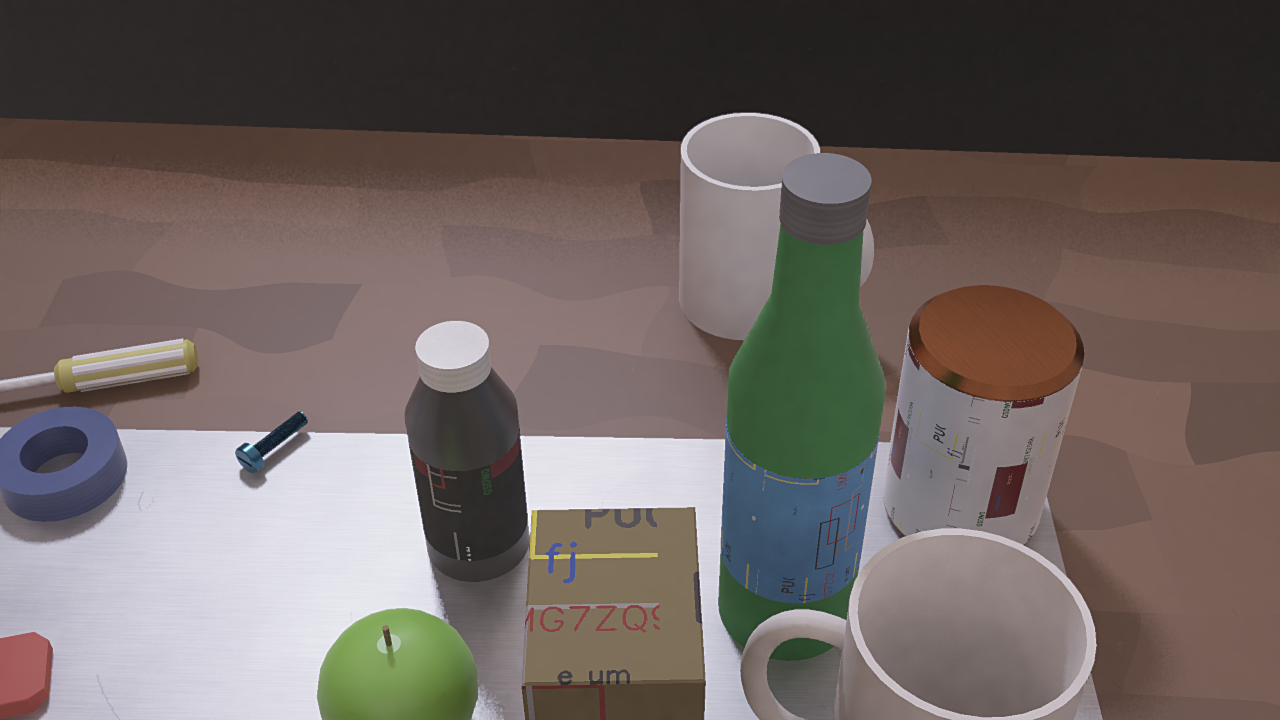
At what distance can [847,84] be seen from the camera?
1.07 m

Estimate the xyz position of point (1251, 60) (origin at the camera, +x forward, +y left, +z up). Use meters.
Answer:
(1.031, -0.456, 0.223)

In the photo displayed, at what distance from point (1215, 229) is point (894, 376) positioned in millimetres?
245

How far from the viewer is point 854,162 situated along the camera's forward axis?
0.47 m

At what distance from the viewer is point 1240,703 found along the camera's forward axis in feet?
1.91

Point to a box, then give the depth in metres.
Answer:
[613,616], 0.462 metres

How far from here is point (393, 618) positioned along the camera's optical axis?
1.795ft

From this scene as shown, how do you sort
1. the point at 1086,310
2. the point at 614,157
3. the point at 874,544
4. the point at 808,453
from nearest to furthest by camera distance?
the point at 808,453, the point at 874,544, the point at 1086,310, the point at 614,157

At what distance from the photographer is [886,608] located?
521mm

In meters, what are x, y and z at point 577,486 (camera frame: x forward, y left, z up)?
(0.676, 0.031, -0.062)

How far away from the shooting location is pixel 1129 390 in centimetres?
72.5

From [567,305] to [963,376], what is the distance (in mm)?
276

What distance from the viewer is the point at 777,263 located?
1.600 feet

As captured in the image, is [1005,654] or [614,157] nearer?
[1005,654]

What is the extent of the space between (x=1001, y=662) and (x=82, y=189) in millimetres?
635

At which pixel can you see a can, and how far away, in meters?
(980, 412), 0.573 meters

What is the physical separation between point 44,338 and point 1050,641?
1.825 ft

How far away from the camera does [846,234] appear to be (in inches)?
18.33

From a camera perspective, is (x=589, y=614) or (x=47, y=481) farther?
(x=47, y=481)
